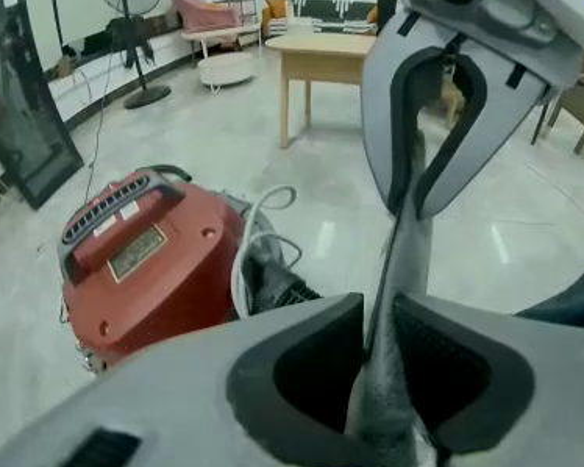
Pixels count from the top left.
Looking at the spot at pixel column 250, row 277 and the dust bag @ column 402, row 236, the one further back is the spot at pixel column 250, row 277.
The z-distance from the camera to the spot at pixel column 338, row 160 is 99 centimeters.
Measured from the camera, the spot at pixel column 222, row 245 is 23 centimeters away.
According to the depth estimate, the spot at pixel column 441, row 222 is 70 centimeters from the camera.
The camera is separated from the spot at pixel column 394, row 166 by 11 centimeters.
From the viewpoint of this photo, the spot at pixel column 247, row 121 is 130 centimeters away.
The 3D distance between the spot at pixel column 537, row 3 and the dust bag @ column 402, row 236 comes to 13 centimeters.
